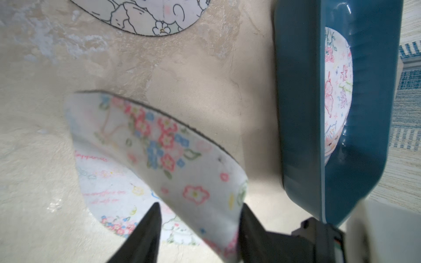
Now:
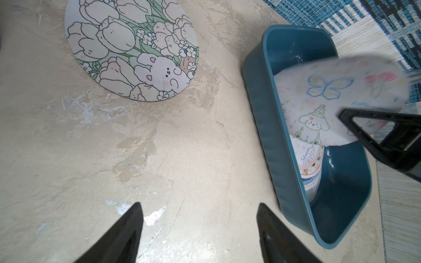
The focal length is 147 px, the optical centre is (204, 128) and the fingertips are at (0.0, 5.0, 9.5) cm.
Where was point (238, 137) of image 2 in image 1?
[254, 103]
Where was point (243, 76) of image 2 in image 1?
[274, 19]
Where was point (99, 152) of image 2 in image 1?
[67, 100]
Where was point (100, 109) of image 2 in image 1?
[64, 35]
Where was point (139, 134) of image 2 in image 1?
[125, 83]
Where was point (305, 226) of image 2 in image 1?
[312, 206]
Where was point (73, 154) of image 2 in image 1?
[26, 99]
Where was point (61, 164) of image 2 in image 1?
[8, 111]
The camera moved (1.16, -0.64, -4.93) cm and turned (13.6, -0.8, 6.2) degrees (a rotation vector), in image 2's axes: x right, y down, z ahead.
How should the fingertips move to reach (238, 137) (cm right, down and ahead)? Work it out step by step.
In image 1: (254, 103)
Lens distortion: small
Without the rotation = (254, 103) rotated by (-13.6, 0.8, -6.2) degrees = (254, 133)
Disparity in x = 254 - 238 = 16 px
Pixels from centre = 254 - 204 = 50 px
Depth = (focal length * move right - pixels from centre * move ahead) / disparity = (147 * 1.16 - 50 * (-4.93)) / 16 = (170.52 - (-246.5)) / 16 = 417.02 / 16 = 26.1 cm
Right of the camera ≈ 6.2 cm
Down from the camera ≈ 1.6 cm
Offset = (right, down, depth) - fingertips = (6.2, 1.6, 26.1) - (0.0, 5.0, 9.5) = (6.2, -3.4, 16.6) cm
If I closed now, would that point be between the fingertips? no
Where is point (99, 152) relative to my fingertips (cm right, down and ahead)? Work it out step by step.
In image 1: (67, 100)
Lens distortion: small
Without the rotation = (67, 100) rotated by (-13.6, 0.8, -6.2) degrees = (71, 150)
Disparity in x = 71 - 99 = -28 px
Pixels from centre = 71 - 204 = -133 px
Depth = (focal length * move right - pixels from centre * move ahead) / disparity = (147 * 1.16 - (-133) * (-4.93)) / (-28) = (170.52 - 655.69) / (-28) = -485.17 / (-28) = 17.3 cm
Right of the camera = (x - centre x) * depth / focal length = (99 - 204) * 17.3 / 147 = -12.4 cm
Down from the camera = (y - centre y) * depth / focal length = (152 - 128) * 17.3 / 147 = 2.8 cm
Offset = (right, down, depth) - fingertips = (-12.4, 2.8, 17.3) - (0.0, 5.0, 9.5) = (-12.4, -2.2, 7.8) cm
If I closed now, would that point be between the fingertips? no
